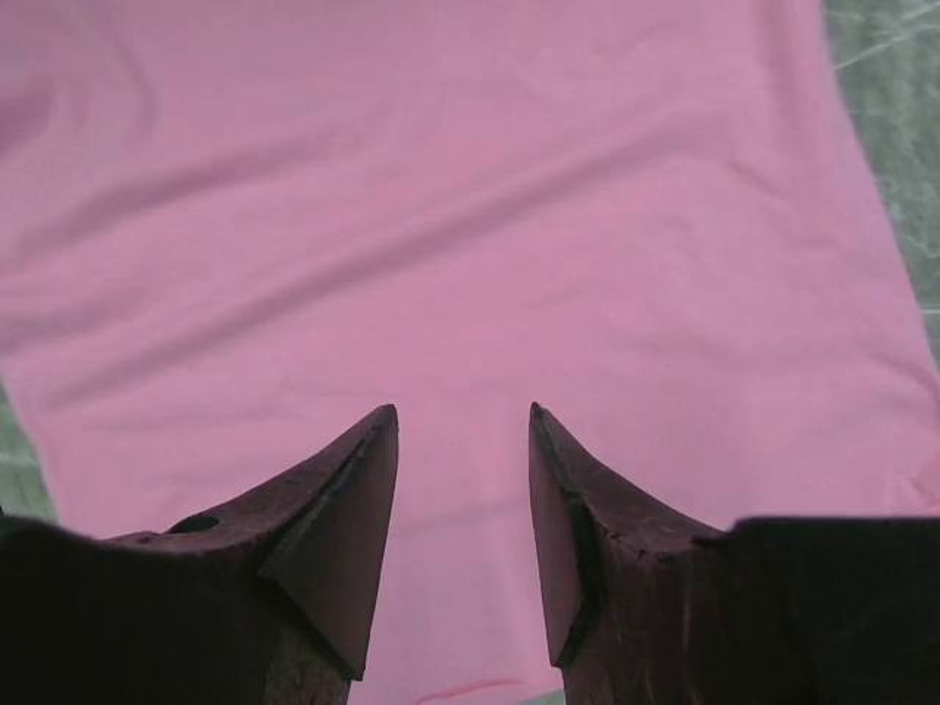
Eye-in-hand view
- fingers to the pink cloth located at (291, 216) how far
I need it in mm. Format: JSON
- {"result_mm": 185}
